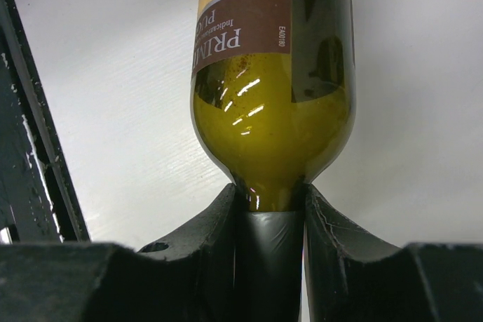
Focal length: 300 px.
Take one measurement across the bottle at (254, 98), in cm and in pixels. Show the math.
True span ≈ 6.6 cm
Edges: (191, 98), (353, 98)
Span in pixels = 353 − 191 = 162 px
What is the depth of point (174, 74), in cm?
26.2
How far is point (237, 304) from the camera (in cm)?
11.1
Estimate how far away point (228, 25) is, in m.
0.113
